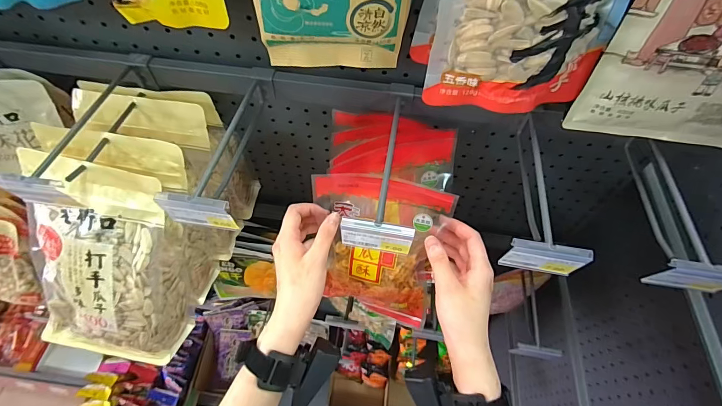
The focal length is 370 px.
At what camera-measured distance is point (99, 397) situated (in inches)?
41.46

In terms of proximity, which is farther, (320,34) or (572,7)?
(320,34)

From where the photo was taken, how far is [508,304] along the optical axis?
75.9 cm

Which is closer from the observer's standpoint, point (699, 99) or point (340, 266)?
point (699, 99)

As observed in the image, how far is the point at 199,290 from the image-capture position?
20.46 inches

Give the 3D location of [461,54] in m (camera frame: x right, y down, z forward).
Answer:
(0.080, -0.118, 0.294)

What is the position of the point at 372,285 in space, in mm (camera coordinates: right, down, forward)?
(14, 98, 435)

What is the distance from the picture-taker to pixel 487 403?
1.086ft

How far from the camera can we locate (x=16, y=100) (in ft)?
1.476

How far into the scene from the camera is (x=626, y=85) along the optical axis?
0.314m

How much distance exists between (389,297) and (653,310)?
0.448 meters

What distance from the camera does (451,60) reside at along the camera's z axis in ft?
0.983

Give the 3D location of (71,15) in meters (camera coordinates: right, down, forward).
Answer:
(-0.326, -0.212, 0.414)

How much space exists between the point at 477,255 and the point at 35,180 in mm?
406

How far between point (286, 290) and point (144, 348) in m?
0.220

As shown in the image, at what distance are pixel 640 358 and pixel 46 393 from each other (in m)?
1.675

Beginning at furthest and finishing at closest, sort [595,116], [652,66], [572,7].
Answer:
[595,116] → [652,66] → [572,7]

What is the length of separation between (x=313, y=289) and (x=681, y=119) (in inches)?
14.67

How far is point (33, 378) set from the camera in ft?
3.978

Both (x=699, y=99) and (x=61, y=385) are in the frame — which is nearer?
(x=699, y=99)

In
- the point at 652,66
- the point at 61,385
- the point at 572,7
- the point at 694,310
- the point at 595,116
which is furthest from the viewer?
the point at 61,385

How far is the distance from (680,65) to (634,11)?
0.063m

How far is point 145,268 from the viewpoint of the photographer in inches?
15.81
